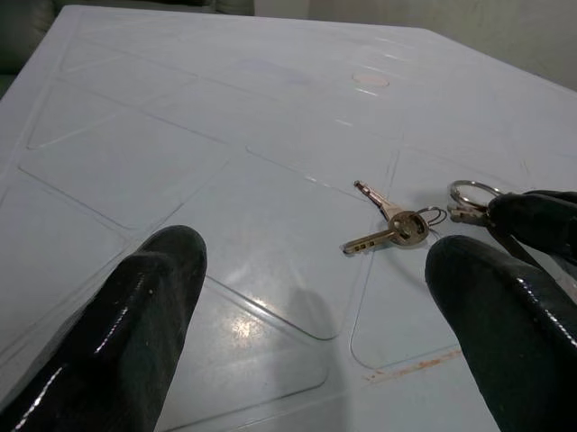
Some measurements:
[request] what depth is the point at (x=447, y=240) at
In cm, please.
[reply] 9.9 cm.
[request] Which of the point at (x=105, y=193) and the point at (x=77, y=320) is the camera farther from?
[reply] That's the point at (x=105, y=193).
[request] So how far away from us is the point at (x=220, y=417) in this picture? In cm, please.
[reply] I'd say 11.6 cm.
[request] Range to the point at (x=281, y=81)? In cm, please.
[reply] Looks like 41.3 cm.
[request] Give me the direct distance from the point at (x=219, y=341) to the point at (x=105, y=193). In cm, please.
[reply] Looks like 12.0 cm.
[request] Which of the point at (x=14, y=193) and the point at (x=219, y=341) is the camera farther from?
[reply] The point at (x=14, y=193) is more distant.
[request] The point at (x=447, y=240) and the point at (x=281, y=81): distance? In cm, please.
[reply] ~35.6 cm
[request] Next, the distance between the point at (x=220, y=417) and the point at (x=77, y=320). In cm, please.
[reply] Just about 7.4 cm.
